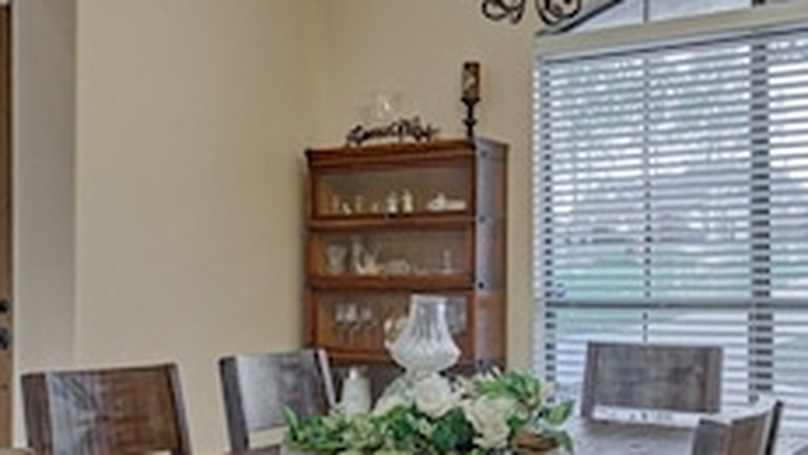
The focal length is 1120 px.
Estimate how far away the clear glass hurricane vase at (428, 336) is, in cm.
241.0
